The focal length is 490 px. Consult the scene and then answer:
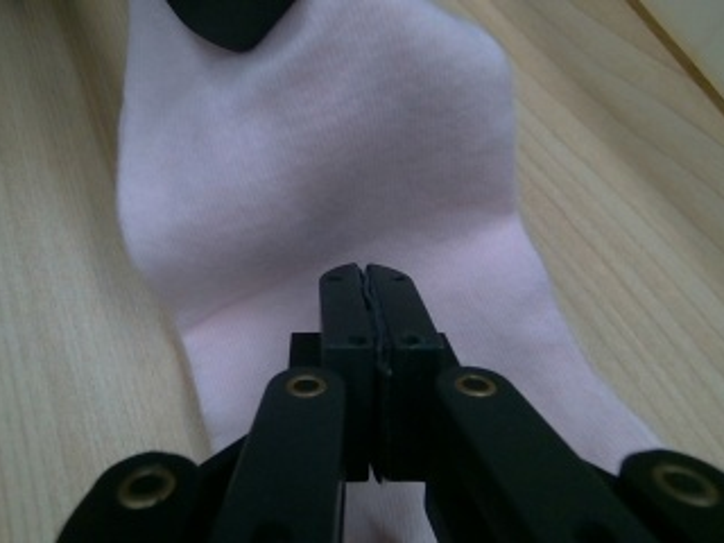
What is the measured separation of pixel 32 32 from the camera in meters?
0.14

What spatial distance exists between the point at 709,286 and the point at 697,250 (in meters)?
0.01

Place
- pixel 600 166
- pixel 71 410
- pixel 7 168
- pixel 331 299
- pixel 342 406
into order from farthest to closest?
pixel 600 166 → pixel 7 168 → pixel 71 410 → pixel 331 299 → pixel 342 406

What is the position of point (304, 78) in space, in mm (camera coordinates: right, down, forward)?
(-11, -36, 91)

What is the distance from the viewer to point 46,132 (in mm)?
130

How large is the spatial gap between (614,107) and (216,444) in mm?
147

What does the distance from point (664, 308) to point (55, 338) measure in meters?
0.15

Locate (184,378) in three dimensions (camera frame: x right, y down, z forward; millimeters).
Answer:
(-40, 24, 106)

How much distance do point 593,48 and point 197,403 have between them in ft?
0.53

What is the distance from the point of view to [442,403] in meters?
0.06

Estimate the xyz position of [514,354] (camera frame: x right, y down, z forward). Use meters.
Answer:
(0.031, 0.017, 0.105)

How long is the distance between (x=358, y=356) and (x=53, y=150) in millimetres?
112

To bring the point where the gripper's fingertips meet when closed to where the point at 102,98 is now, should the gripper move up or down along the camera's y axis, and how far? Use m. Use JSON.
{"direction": "up", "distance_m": 0.057}

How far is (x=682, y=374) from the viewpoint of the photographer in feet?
0.40

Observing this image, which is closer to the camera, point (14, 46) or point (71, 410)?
point (71, 410)

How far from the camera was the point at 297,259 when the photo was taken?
0.344ft

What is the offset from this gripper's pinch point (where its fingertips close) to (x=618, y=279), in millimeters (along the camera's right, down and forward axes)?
(65, -4, 17)

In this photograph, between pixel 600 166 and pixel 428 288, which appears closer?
pixel 428 288

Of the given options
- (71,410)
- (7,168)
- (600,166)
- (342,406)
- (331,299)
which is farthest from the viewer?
(600,166)

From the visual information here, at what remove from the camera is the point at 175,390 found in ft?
0.34

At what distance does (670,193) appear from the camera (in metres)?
0.14

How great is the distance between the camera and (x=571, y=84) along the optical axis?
15.7cm

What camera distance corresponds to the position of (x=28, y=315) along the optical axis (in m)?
0.11

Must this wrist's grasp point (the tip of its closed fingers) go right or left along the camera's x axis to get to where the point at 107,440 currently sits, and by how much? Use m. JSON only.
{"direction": "left", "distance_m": 0.053}

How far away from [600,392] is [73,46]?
0.17m

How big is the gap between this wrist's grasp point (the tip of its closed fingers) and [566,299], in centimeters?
5.2

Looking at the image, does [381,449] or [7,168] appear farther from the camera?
[7,168]
